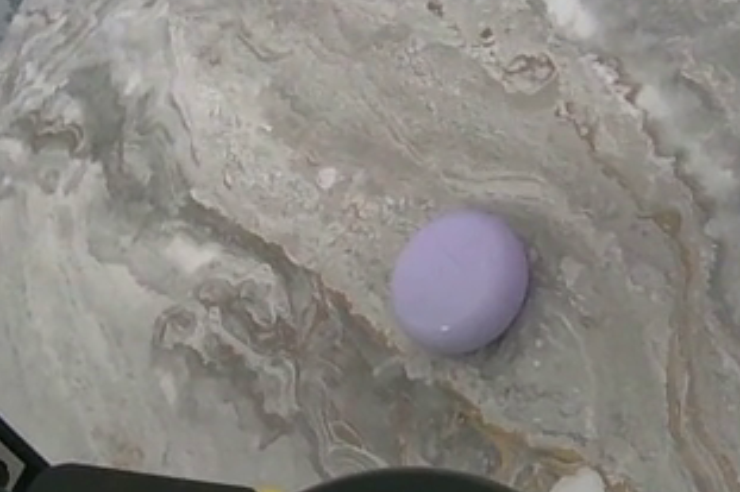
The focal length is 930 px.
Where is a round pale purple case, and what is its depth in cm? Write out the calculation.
Location: (465, 272)
Opposite edges: (461, 212), (461, 352)
Apparent span = 352 - 212 = 140 px
True span ≈ 4.8 cm
Distance = focal length * true span / apparent span = 930 * 4.8 / 140 = 31.9 cm
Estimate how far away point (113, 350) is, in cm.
44.9
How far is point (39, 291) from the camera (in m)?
0.51
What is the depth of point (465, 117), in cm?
35.4
